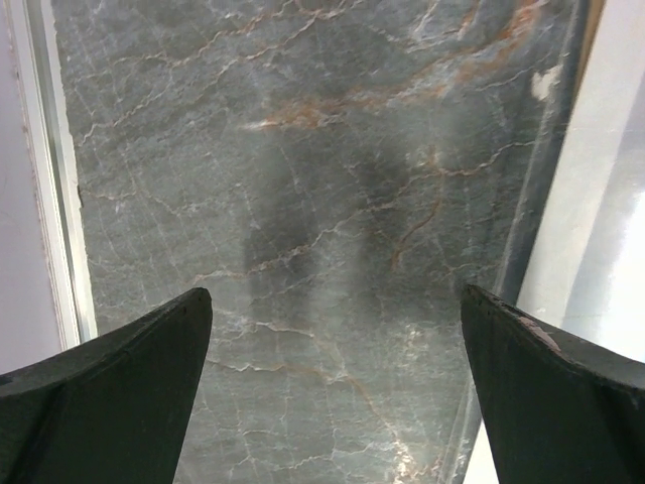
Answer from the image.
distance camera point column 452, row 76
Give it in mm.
134

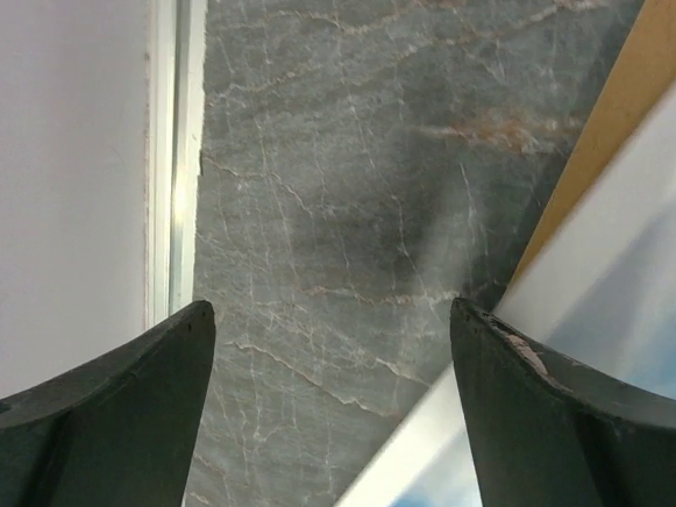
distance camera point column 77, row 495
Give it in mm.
70

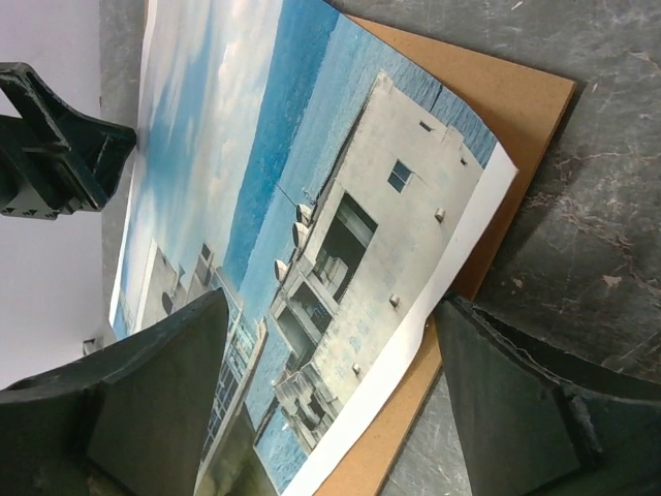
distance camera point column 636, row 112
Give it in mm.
109

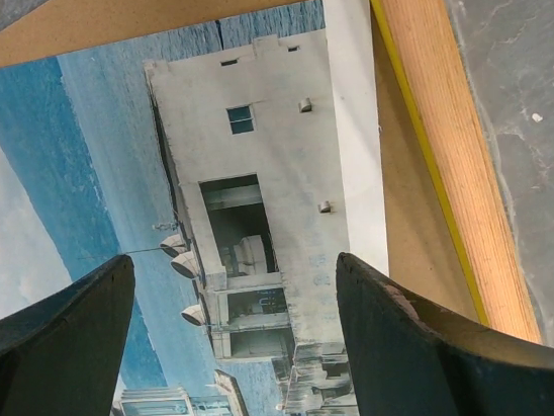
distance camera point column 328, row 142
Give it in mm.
164

